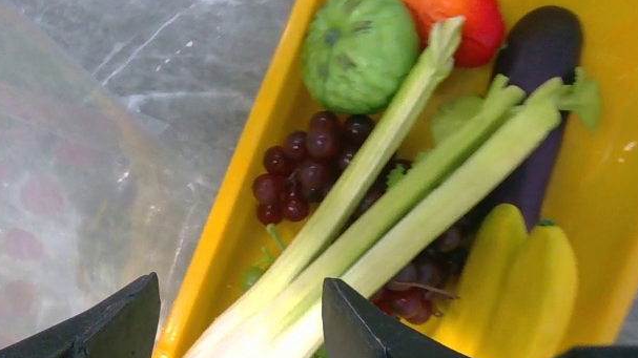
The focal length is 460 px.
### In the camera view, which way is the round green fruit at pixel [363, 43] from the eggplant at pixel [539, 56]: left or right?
left

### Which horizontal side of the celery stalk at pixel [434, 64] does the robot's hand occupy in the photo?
left

